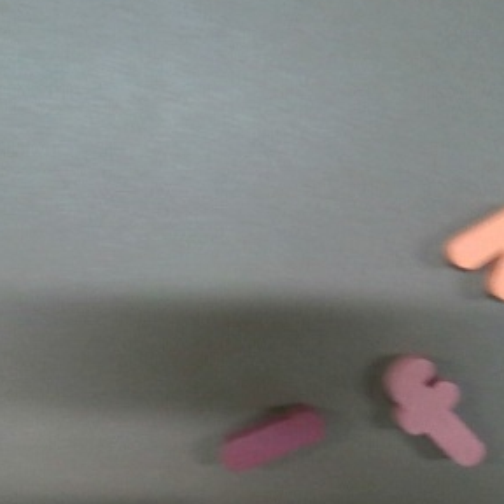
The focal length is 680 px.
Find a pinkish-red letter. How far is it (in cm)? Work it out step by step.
Position in the image: (431, 410)
Edges: (386, 365), (480, 459)
Apparent size = sqrt((480 - 386)^2 + (459 - 365)^2) = 133 px
Actual size: about 3.6 cm
Distance = focal length * actual size / apparent size = 680 * 3.6 / 133 = 18.4 cm
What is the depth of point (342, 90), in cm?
17.3
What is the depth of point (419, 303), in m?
0.181
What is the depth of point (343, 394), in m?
0.185
